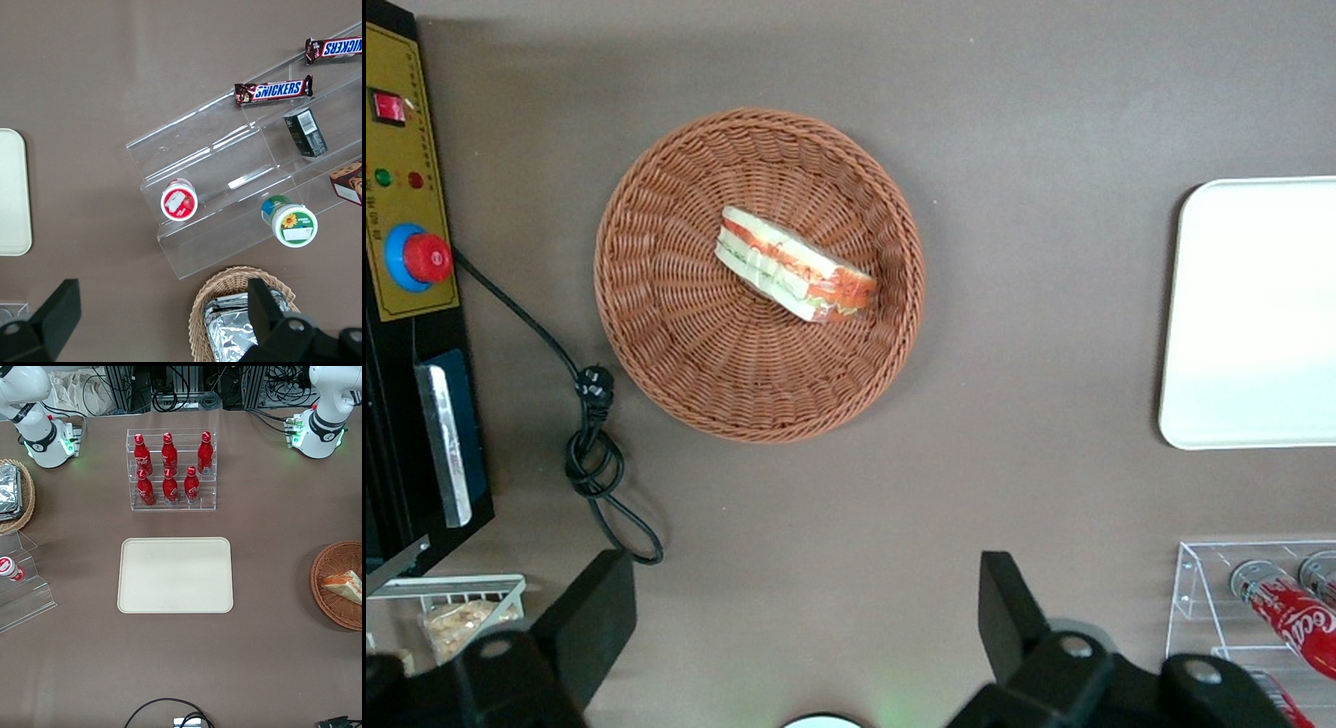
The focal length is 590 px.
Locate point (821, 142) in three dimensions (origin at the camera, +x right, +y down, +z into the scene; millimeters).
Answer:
(-28, -189, 486)

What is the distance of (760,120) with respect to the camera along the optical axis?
0.48m

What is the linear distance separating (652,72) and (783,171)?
0.485 feet

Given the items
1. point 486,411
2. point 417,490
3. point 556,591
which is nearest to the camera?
point 417,490

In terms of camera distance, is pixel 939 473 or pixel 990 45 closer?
pixel 990 45

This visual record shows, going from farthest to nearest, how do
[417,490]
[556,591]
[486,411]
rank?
[556,591]
[486,411]
[417,490]

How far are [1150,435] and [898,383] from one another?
0.27 meters

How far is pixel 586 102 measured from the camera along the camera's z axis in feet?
1.75

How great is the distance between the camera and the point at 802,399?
22.58 inches

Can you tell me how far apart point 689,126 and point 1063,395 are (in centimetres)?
43.2

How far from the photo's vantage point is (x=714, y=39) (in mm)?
518

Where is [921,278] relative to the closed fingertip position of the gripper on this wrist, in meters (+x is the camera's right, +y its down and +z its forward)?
(0.070, -0.134, 0.349)

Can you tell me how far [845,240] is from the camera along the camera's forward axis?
0.55 meters

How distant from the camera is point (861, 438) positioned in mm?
611

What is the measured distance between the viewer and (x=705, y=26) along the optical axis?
20.32 inches

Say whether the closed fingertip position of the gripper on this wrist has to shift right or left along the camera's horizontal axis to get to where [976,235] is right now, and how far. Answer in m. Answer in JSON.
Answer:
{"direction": "right", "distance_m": 0.127}

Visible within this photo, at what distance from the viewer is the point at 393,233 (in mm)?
482

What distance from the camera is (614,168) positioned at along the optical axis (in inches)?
21.50

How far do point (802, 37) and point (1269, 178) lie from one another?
44.9 centimetres

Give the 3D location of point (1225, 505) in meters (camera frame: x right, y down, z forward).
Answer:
(0.396, 0.144, 0.626)

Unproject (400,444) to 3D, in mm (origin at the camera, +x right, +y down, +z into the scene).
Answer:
(-384, 62, 492)

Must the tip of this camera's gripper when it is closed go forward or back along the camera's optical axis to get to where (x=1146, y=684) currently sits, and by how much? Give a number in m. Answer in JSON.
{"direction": "back", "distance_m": 0.063}

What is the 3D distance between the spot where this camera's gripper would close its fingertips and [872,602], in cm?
53.9

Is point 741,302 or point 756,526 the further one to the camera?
point 756,526

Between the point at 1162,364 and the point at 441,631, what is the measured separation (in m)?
0.81

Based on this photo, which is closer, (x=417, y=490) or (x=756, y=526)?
(x=417, y=490)

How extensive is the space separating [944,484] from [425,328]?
0.51m
